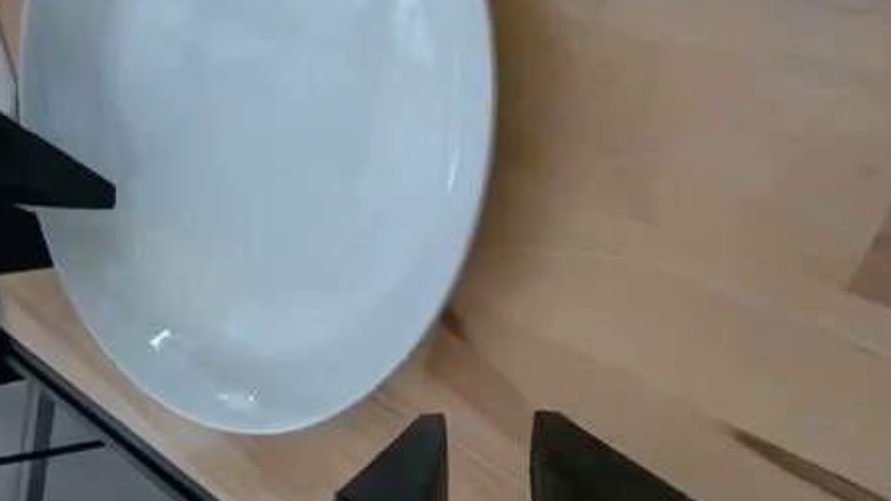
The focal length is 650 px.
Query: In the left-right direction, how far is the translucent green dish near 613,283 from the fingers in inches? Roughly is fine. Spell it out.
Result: not visible
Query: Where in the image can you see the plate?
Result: 256,172
